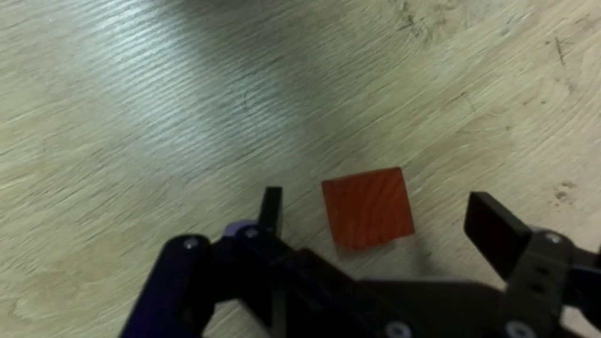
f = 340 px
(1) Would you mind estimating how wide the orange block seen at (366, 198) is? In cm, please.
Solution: Roughly 4.7 cm.
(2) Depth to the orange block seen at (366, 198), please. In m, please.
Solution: Looks like 0.197 m.
